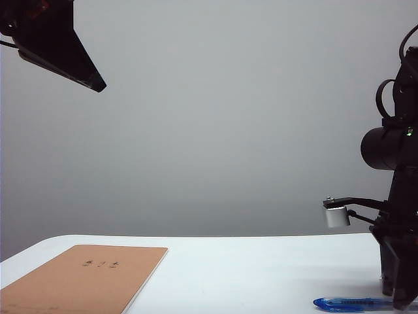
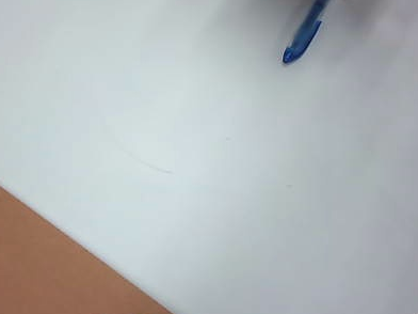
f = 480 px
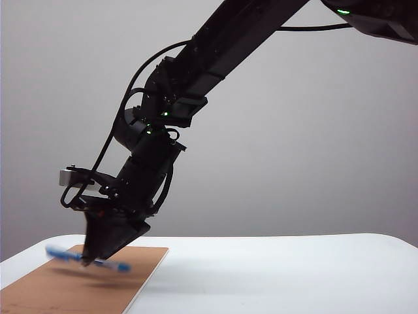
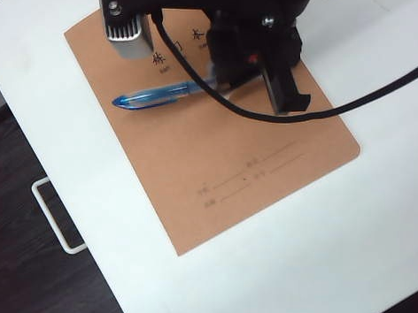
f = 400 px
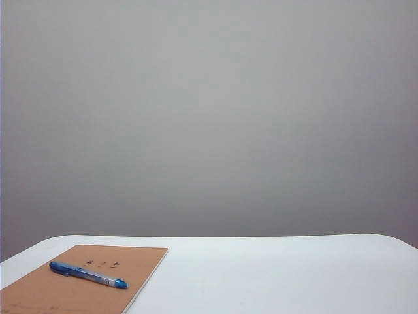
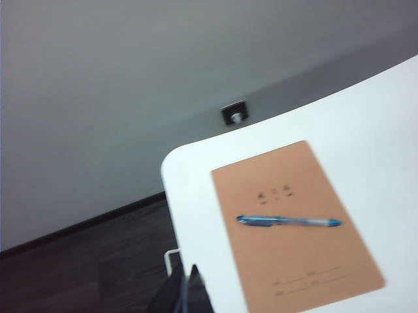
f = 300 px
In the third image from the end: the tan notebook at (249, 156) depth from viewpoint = 35.5 centimeters
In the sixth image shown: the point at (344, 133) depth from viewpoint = 51.6 centimeters
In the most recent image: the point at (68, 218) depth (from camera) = 130.6 centimeters
